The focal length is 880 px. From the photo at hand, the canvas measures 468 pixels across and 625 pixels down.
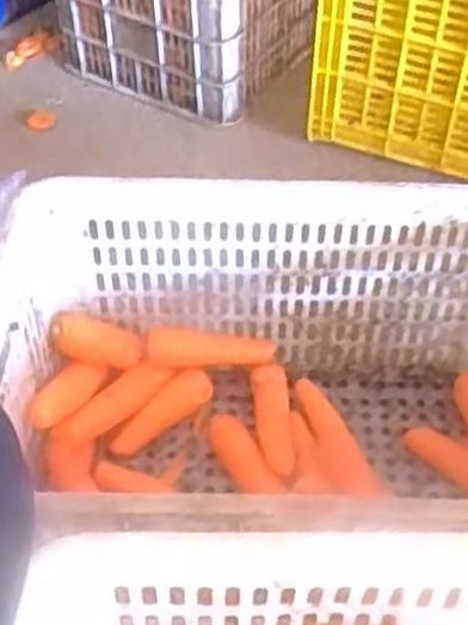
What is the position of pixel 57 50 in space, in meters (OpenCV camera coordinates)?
(-0.295, -0.439, 1.456)

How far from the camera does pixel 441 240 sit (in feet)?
2.864

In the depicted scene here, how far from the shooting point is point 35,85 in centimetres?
143.7

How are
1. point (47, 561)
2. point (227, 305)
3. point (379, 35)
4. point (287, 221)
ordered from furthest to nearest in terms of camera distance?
point (379, 35) → point (227, 305) → point (287, 221) → point (47, 561)

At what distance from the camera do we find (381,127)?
4.107ft

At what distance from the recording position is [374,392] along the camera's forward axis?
1.010m

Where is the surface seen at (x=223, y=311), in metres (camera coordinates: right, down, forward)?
(-0.011, -0.002, 0.970)

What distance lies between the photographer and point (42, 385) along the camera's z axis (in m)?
0.876

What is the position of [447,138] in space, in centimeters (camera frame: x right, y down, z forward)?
(29.7, -24.4, 121.6)

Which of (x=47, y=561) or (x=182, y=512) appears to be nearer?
(x=47, y=561)

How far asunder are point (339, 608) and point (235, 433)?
14.91 inches

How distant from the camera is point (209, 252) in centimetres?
90.3

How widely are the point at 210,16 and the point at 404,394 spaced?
0.600m

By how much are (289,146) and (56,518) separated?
2.759ft

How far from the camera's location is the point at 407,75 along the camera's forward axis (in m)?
1.168

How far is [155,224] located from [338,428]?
0.916 feet

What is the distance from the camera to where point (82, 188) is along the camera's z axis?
2.784 feet

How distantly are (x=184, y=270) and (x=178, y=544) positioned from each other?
0.418 m

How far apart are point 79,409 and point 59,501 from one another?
0.944 feet

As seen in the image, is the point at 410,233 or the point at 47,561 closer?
the point at 47,561

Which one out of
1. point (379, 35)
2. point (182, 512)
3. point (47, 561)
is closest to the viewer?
point (47, 561)

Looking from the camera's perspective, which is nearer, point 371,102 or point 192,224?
point 192,224

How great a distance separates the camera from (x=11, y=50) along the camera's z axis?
4.772ft
